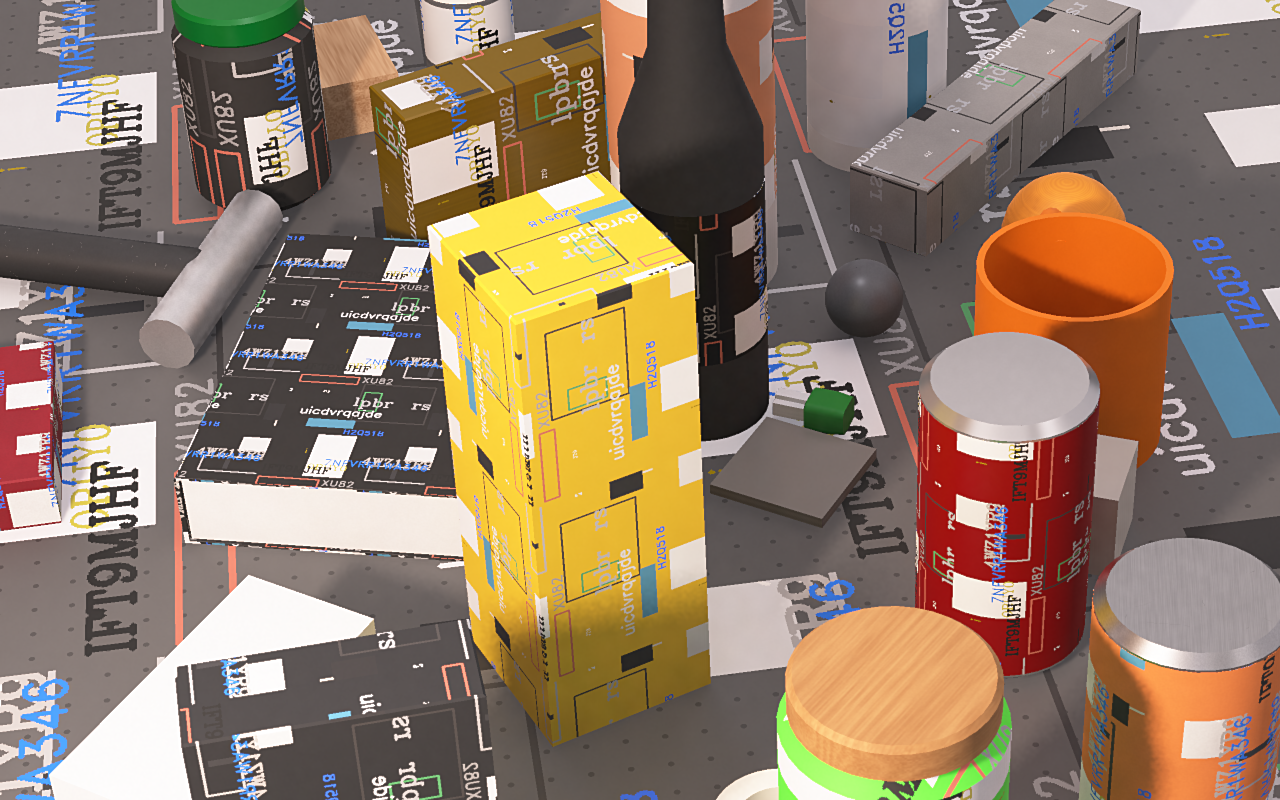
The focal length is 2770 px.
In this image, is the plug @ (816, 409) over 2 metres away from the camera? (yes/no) no
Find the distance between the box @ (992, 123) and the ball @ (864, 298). approximately 0.146 metres
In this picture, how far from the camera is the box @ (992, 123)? approximately 1.319 metres
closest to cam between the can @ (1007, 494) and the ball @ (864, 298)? the can
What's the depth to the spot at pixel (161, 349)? approximately 1.249 metres
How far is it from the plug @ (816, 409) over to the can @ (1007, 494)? approximately 0.192 metres
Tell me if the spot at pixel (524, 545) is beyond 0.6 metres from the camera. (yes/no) yes
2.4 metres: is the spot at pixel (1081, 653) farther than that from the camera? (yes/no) no
